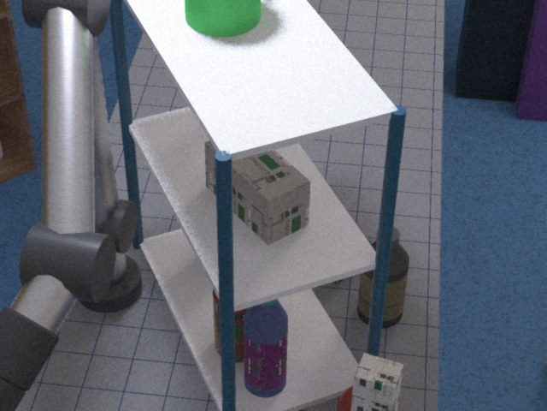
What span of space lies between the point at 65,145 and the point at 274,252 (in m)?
0.292

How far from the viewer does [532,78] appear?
329.3cm

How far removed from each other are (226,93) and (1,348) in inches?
13.76

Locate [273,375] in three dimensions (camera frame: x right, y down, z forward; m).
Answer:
(-0.001, 0.215, 1.417)

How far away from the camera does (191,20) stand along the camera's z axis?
1.274m

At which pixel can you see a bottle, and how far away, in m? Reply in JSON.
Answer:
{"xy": [265, 348], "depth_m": 1.380}

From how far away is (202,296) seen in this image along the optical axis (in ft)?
5.169

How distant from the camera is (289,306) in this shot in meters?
1.564

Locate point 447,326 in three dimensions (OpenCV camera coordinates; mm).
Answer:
(431, 299, 2770)

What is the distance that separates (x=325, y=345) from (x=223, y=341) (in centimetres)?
26.1

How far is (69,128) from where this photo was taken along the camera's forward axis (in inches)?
46.52

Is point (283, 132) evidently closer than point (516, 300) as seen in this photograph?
Yes

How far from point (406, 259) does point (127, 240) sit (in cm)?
37.5

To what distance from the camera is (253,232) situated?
53.21 inches

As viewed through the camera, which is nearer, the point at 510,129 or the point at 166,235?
the point at 166,235

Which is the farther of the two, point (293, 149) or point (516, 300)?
point (516, 300)

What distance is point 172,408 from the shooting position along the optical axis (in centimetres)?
144.2

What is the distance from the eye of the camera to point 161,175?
1428 millimetres
